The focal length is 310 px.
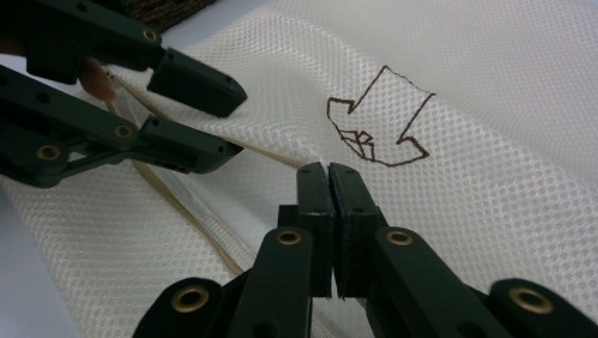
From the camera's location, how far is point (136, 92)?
0.175 m

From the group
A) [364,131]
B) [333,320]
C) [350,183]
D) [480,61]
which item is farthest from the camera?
[480,61]

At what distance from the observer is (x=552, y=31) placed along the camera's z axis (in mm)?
221

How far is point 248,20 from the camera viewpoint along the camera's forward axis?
0.743 feet

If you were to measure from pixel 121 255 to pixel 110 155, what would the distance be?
0.050m

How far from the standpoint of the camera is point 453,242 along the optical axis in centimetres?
12.7

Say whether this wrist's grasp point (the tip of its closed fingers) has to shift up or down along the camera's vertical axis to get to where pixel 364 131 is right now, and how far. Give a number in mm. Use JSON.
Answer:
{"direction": "up", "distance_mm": 28}

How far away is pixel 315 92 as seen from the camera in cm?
19.3

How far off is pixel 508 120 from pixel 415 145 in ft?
0.208

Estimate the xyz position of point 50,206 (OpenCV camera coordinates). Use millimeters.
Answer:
(-105, 16, 128)

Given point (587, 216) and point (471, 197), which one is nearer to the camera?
point (587, 216)

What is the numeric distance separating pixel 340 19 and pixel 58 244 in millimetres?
228

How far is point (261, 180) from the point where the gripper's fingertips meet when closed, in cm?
5.5

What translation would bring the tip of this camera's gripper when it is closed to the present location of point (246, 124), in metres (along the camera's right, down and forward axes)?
(-0.031, -0.025, 0.015)

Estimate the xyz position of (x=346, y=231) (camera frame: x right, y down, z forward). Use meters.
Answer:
(0.012, 0.016, 0.076)

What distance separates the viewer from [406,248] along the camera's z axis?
0.215 feet

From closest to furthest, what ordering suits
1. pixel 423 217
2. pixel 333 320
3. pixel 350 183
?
pixel 350 183 < pixel 333 320 < pixel 423 217

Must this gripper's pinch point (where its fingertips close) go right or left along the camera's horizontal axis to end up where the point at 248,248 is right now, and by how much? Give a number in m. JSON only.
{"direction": "left", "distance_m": 0.030}

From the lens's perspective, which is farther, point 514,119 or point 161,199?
point 514,119

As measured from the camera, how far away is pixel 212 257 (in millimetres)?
126

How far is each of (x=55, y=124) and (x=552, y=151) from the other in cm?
22.9

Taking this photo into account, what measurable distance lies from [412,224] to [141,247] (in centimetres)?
12.0

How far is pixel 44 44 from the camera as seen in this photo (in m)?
0.120

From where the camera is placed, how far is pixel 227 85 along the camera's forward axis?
143mm

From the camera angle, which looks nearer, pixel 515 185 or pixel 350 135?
pixel 515 185

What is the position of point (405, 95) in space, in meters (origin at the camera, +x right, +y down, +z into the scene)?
(0.060, -0.042, 0.173)

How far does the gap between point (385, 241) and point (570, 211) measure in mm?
93
